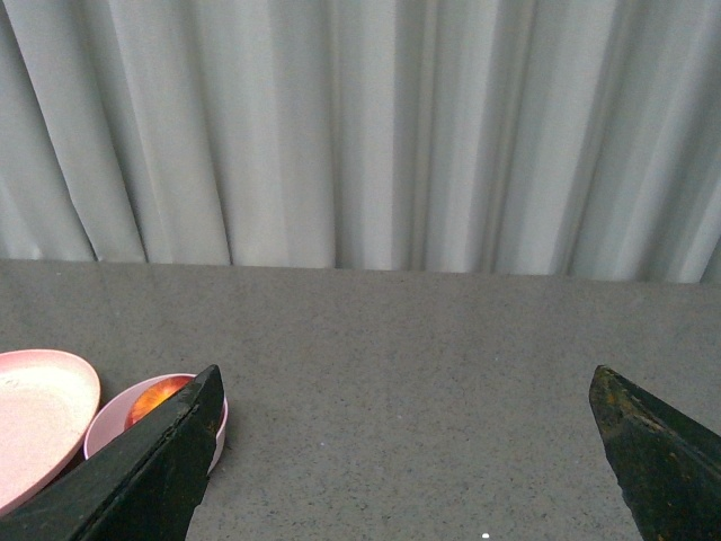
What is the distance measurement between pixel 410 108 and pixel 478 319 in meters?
0.308

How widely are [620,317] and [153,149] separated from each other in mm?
689

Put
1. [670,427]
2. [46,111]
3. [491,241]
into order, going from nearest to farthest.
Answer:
1. [670,427]
2. [46,111]
3. [491,241]

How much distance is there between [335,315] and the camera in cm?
62.1

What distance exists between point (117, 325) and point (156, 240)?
7.00 inches

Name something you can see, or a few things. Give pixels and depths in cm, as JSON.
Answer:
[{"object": "bowl", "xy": [112, 419], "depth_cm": 41.2}]

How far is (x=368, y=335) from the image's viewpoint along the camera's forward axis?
0.580 metres

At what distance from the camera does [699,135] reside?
61.9 centimetres

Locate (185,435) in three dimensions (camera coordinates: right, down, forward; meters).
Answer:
(-0.032, 0.029, 0.081)

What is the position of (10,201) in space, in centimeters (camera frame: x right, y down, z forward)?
(-54.3, -11.6, 68.9)

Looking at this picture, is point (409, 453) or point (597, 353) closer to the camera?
point (409, 453)

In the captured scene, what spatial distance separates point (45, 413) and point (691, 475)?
564 millimetres

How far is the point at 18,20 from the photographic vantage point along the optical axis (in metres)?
0.540

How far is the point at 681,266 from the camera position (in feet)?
2.289

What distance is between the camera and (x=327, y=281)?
0.704 meters

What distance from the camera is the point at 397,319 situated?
611 millimetres

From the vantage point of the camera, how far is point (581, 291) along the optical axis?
0.682 m

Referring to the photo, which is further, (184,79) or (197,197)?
(197,197)
